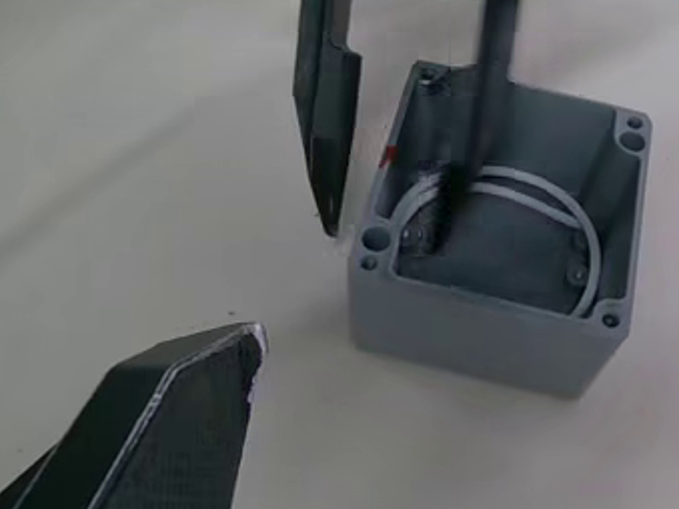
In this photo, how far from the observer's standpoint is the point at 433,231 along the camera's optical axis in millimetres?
231

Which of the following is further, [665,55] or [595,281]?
[665,55]

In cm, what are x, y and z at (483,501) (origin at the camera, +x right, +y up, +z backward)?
(3.8, -6.5, -19.8)

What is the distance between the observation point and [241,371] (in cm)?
10.1

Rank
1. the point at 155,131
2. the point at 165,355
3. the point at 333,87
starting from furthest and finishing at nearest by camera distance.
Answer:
the point at 155,131, the point at 333,87, the point at 165,355

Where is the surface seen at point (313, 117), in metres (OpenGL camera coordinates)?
(-0.006, 0.034, -0.201)

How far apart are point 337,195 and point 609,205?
3.13 inches

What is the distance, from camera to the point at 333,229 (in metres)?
0.216

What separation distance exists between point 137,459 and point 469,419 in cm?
15.2

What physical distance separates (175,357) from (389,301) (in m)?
0.107

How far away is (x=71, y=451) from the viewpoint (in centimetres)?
7.1

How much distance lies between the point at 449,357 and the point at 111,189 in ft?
0.393

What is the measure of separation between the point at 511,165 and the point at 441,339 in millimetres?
69

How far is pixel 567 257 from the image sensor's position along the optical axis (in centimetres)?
23.1

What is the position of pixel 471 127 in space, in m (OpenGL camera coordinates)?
(0.037, 0.036, -0.219)

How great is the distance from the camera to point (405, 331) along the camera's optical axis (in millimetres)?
200

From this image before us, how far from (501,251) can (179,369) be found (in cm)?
16.5

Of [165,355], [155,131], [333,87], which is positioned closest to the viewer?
[165,355]

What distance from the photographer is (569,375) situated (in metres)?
0.198

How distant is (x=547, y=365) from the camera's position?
7.74 inches

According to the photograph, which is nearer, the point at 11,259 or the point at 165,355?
the point at 165,355

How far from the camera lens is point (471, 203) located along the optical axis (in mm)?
238
